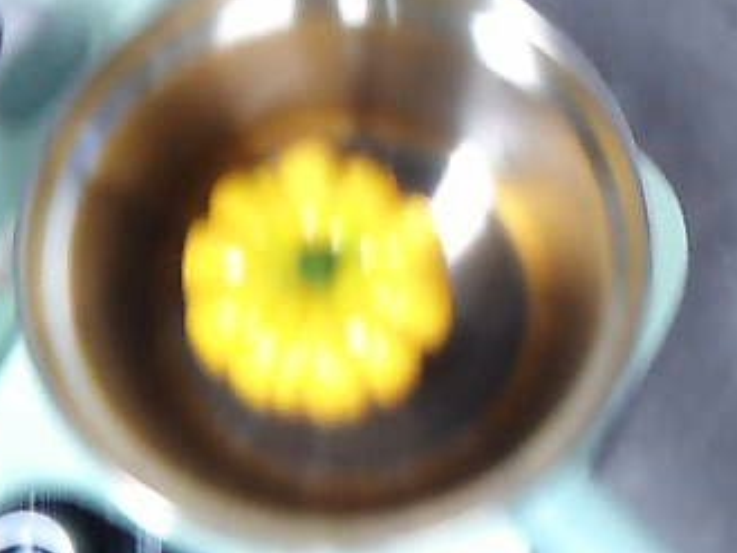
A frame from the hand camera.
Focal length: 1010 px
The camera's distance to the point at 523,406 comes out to 26.2 cm.
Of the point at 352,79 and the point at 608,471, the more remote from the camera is the point at 608,471.
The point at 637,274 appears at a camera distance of 24.0 cm.
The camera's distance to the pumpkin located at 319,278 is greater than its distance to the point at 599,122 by 3.8 cm.
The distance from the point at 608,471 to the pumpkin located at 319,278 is 15.6 cm.
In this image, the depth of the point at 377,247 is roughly 28.1 cm.
